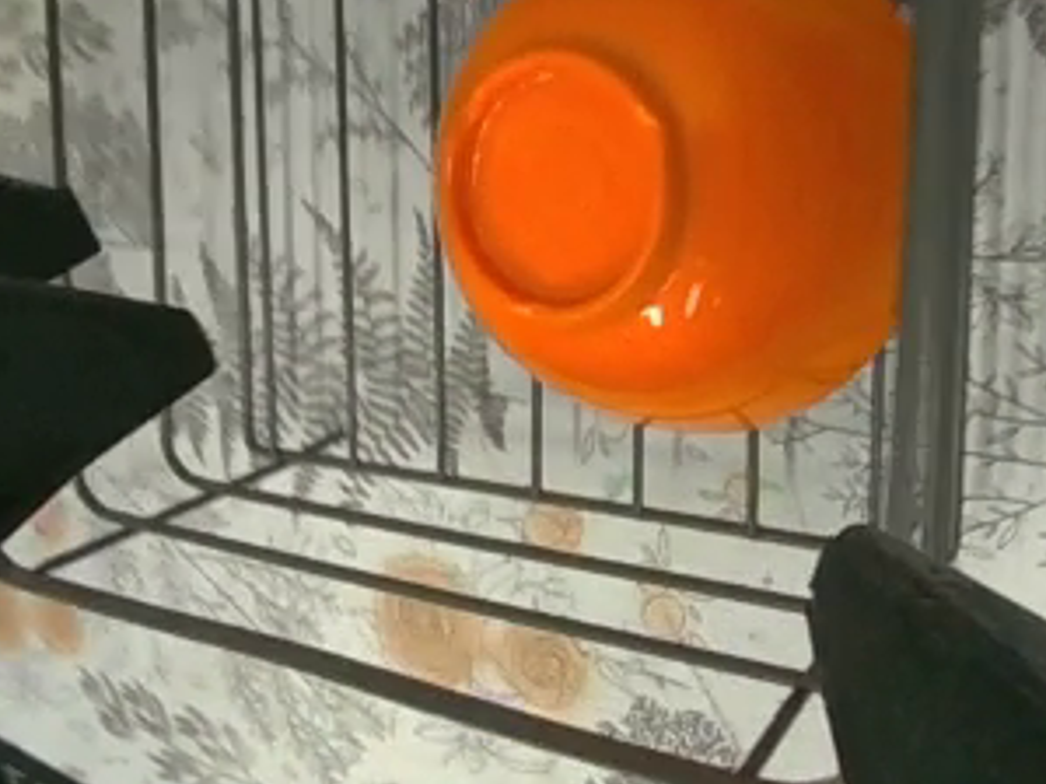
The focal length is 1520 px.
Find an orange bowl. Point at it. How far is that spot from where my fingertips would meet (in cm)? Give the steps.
Where the fingertips would meet: pixel (391, 557), depth: about 14.9 cm
Orange bowl: pixel (676, 106), depth: about 29.0 cm
Ahead = object depth - fingertip depth = 29.0 - 14.9 = 14.1 cm
Right of the fingertips: about 5.4 cm
Down from the fingertips: about -6.9 cm
Total distance = sqrt(ahead^2 + right^2 + down^2) = sqrt(14.1^2 + 5.4^2 + (-6.9)^2) = 16.6 cm
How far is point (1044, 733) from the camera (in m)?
0.095
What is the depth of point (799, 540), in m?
0.367
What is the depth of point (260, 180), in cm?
46.5
